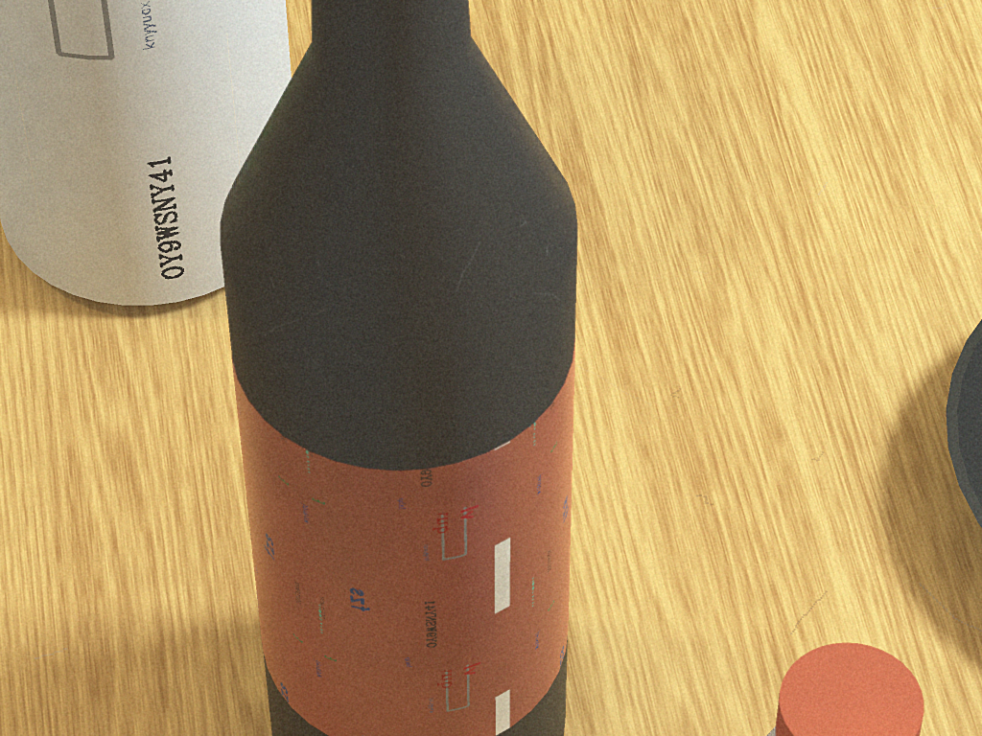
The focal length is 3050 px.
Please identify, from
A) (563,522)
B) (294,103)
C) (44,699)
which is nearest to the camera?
(294,103)

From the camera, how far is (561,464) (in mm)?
685

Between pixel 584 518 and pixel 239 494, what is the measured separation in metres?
0.095

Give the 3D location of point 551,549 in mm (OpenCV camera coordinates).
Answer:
(14, 42, 702)

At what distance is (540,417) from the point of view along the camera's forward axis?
0.659m

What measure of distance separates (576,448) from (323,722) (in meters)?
0.144

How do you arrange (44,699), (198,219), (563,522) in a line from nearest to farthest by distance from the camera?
(563,522) < (44,699) < (198,219)

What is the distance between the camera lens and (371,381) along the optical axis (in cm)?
62.7

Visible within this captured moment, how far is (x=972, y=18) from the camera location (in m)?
0.958

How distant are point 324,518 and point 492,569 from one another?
0.042 m

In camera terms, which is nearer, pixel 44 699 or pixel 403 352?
pixel 403 352

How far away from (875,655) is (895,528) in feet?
0.627

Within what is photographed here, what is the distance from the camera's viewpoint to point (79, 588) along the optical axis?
0.815 metres

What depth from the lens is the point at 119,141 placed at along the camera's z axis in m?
0.822

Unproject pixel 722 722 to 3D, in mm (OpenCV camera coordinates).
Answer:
(60, 91, 786)

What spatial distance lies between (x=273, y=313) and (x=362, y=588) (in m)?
0.084

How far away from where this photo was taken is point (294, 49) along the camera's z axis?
95.0 centimetres

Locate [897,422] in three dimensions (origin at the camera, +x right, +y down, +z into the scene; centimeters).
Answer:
(11.3, 1.5, 85.1)

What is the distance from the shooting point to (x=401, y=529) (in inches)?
26.16

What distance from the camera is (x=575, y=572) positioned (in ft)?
2.683

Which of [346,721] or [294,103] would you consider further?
[346,721]

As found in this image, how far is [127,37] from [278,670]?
175 mm

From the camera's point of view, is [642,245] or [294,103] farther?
[642,245]
